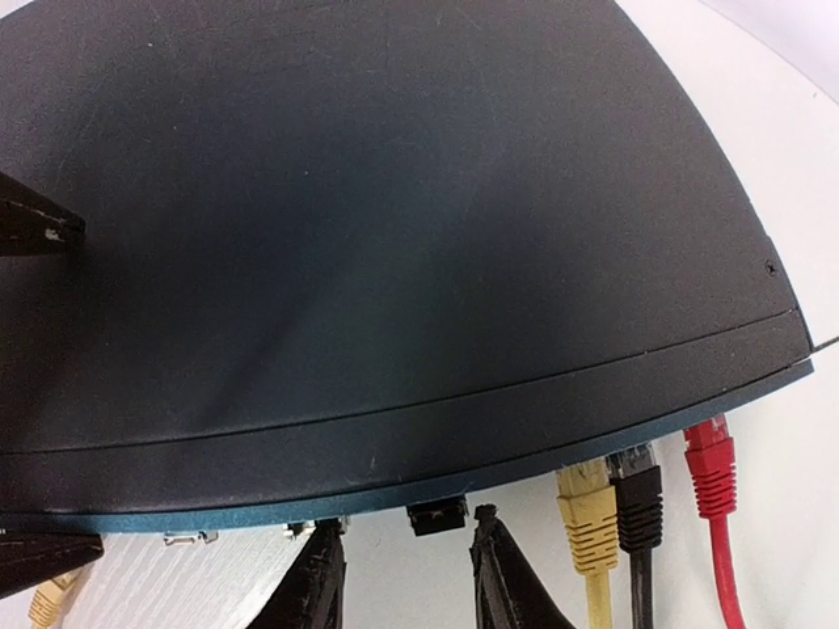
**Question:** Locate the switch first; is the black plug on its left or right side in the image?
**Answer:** Right.

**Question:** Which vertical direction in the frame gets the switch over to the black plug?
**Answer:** Down.

